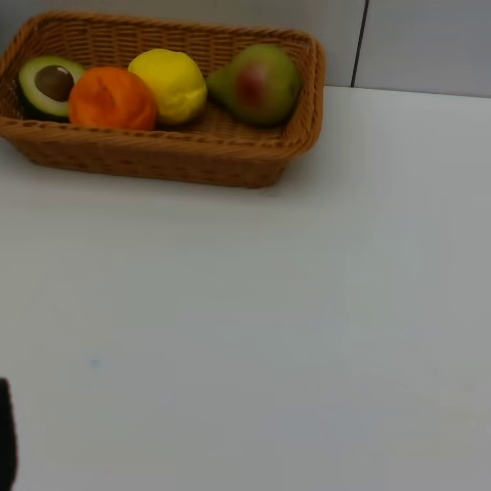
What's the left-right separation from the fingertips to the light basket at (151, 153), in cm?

Roughly 7.4cm left.

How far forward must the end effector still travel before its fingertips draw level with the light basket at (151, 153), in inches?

Estimated 15.2in.

